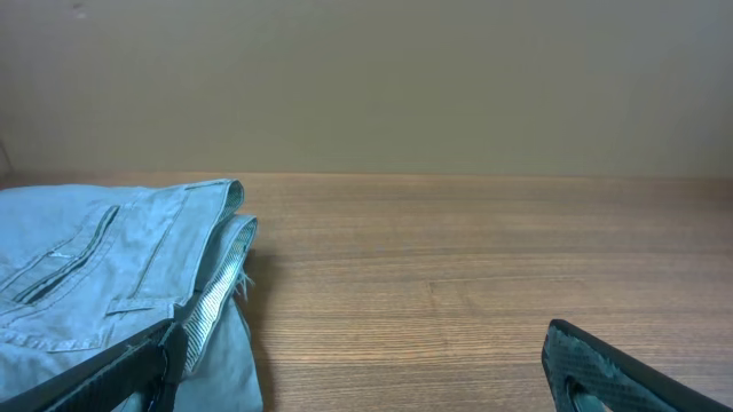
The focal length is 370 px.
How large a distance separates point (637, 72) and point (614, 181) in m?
0.178

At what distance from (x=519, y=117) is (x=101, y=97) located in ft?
2.078

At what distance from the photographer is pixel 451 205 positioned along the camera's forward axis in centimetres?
53.9

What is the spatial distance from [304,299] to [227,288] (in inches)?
3.47

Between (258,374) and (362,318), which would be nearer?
(258,374)

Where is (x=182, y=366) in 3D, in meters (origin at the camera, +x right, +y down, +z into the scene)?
(-0.048, 0.041, 0.096)

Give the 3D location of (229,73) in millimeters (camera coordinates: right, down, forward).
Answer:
(-198, -192, 531)

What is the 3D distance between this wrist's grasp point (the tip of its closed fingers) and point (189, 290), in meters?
0.212

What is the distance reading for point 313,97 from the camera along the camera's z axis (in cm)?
55.6

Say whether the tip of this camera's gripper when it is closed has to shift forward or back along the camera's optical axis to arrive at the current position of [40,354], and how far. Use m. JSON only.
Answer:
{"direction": "forward", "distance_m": 0.099}

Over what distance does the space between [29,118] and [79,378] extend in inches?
26.80

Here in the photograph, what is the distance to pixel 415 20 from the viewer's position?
511mm

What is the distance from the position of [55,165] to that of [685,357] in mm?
836

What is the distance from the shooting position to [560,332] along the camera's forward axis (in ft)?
0.288

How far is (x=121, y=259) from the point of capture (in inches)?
11.28

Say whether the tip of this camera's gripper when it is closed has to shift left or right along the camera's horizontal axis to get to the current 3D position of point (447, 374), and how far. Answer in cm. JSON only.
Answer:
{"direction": "right", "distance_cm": 6.3}

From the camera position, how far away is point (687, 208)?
0.560 meters

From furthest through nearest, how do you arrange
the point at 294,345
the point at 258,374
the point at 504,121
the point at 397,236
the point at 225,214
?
1. the point at 504,121
2. the point at 397,236
3. the point at 225,214
4. the point at 294,345
5. the point at 258,374

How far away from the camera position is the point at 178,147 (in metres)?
0.581

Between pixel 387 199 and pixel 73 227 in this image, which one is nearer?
pixel 73 227

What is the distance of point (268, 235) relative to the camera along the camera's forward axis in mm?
451

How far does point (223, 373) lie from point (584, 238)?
17.56 inches

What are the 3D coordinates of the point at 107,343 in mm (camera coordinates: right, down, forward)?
(-147, 77, 208)

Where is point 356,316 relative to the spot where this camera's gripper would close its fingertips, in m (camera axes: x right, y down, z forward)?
(-0.009, 0.067, 0.246)

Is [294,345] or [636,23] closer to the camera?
[294,345]

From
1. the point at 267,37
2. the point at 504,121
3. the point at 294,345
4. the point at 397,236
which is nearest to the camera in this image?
the point at 294,345

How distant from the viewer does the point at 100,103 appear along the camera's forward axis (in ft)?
1.777
